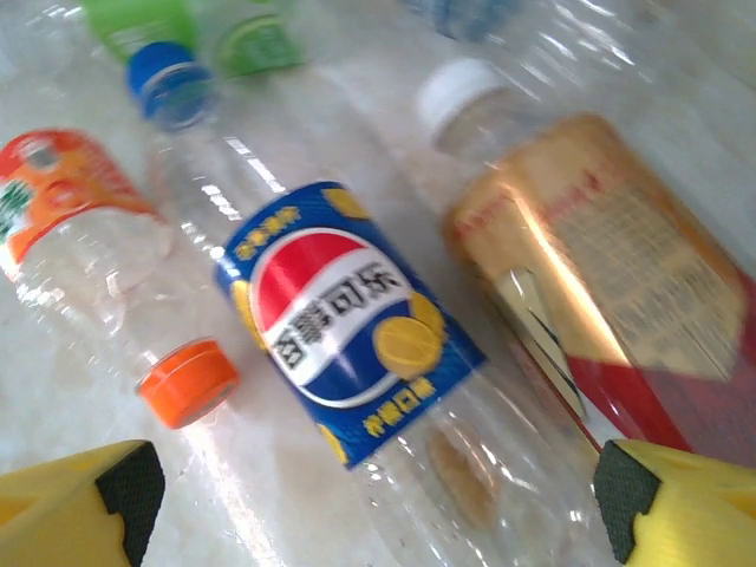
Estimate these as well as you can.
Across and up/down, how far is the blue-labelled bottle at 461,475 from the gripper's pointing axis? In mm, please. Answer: 30 mm right and 62 mm down.
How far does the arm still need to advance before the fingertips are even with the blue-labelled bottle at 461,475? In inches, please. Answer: 2.1 in.
